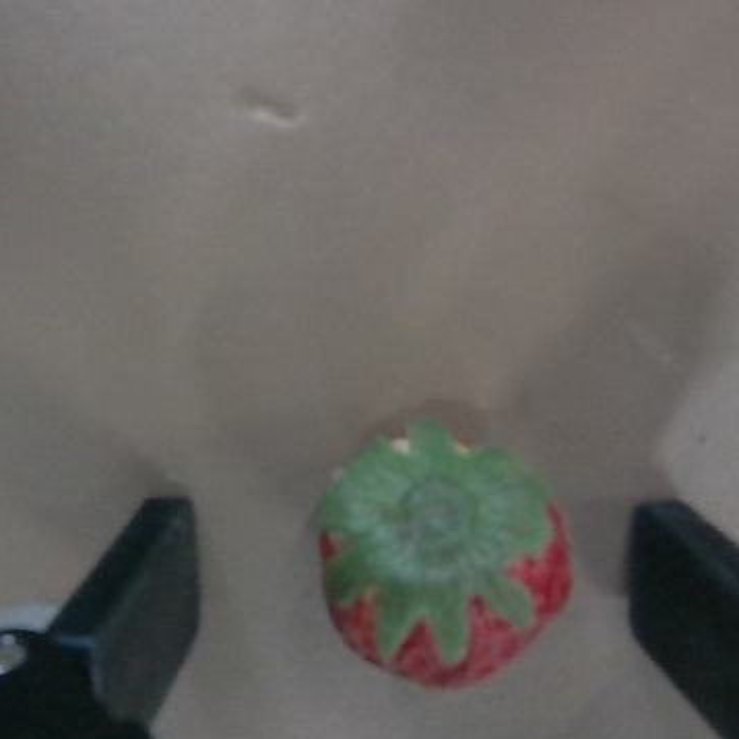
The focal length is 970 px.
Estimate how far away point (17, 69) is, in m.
0.117
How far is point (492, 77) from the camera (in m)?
0.116
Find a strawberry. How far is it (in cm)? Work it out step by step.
Location: (442, 543)
Edge pixels: (348, 464), (527, 644)
Apparent size = √((527 − 348)² + (644 − 464)²) = 254 px
Actual size ≈ 3.3 cm
Distance = focal length × actual size / apparent size = 970 × 3.3 / 254 = 12.6 cm
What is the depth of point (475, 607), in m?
0.122
